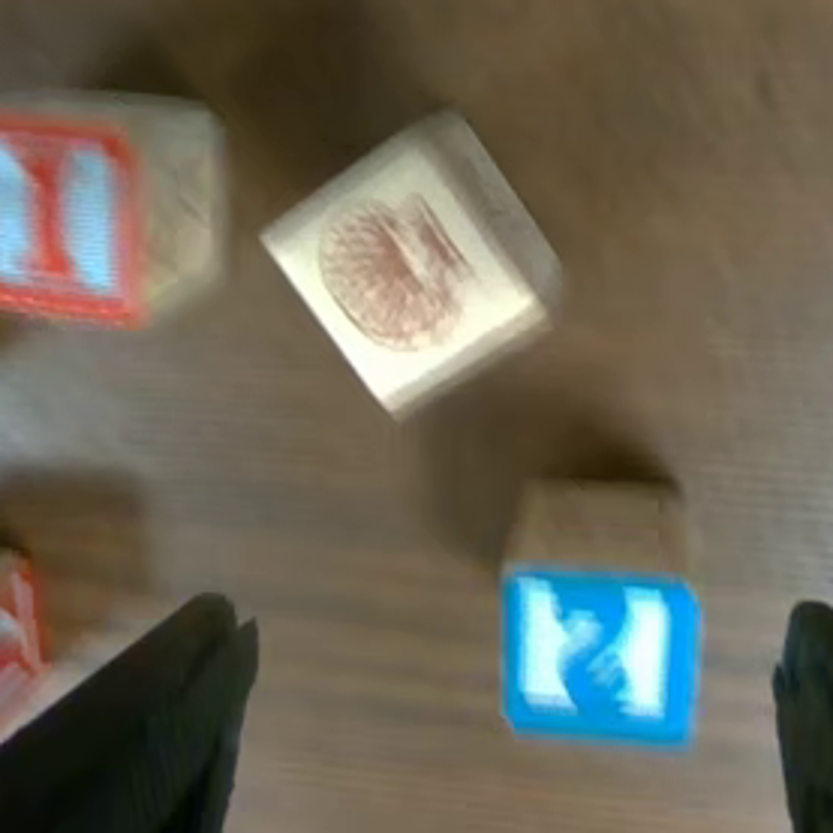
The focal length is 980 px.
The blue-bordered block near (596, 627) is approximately 3.0 centimetres in width.
